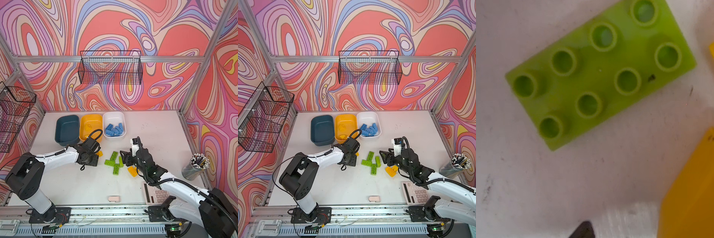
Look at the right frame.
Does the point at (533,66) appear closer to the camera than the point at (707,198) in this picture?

No

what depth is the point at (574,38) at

It's roughly 0.095 m from the lens.

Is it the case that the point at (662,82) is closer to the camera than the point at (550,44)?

Yes

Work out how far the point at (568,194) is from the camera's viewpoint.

Depth: 0.122 m.

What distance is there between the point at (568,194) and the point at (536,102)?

Close to 0.042 m.

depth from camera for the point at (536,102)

The point at (536,102) sits about 0.104 m away.

